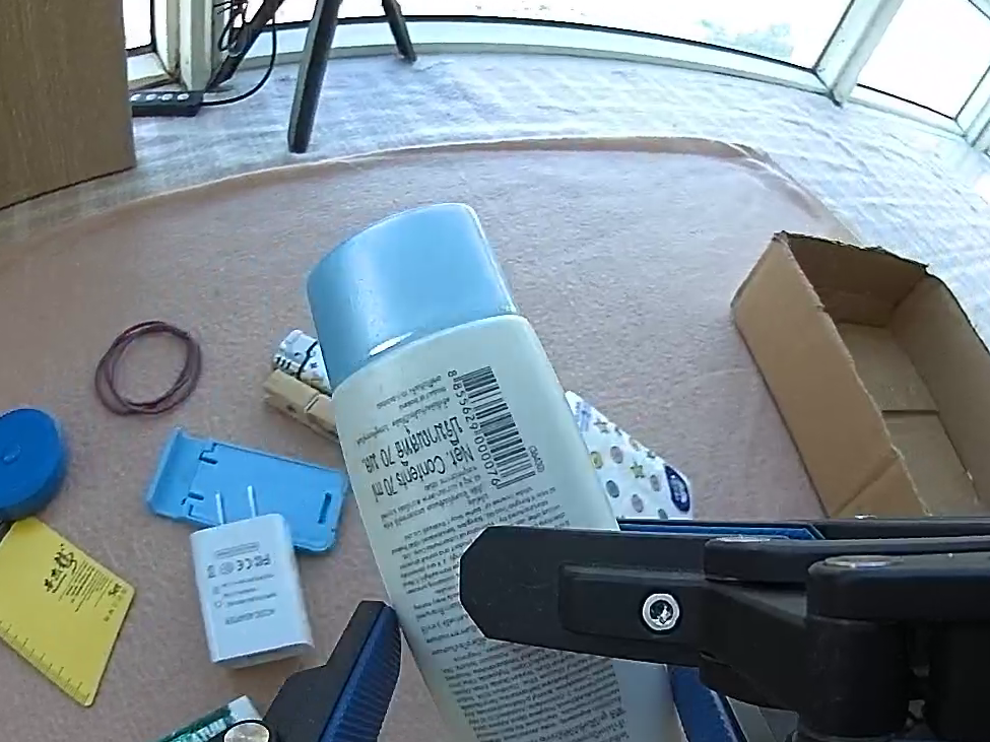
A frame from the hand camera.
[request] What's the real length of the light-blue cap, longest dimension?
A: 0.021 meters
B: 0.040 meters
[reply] B
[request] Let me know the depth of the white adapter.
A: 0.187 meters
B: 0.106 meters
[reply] A
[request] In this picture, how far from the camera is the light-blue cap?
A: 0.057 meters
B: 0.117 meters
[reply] B
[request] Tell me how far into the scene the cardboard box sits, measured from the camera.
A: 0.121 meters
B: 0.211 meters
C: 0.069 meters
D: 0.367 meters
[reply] D
